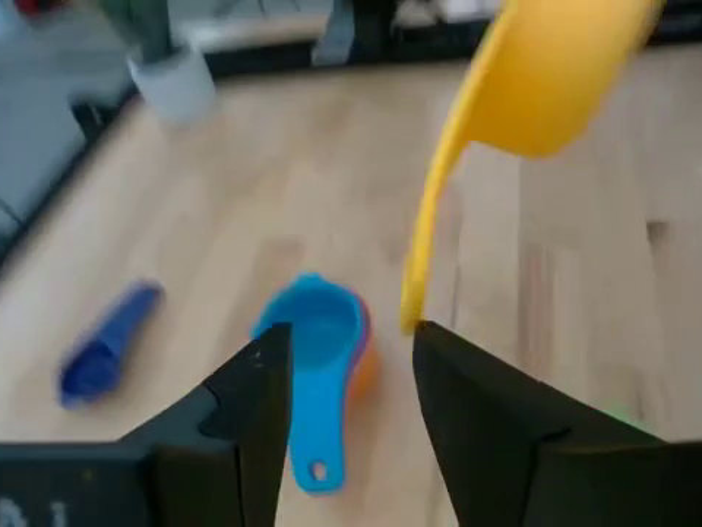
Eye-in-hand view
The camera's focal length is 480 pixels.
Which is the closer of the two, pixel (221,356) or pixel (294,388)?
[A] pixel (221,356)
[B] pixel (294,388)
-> [B]
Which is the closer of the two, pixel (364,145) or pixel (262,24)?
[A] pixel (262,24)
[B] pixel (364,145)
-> [B]
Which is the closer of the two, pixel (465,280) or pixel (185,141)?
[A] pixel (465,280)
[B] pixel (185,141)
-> [A]
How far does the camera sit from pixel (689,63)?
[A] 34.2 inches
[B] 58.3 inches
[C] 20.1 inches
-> [C]
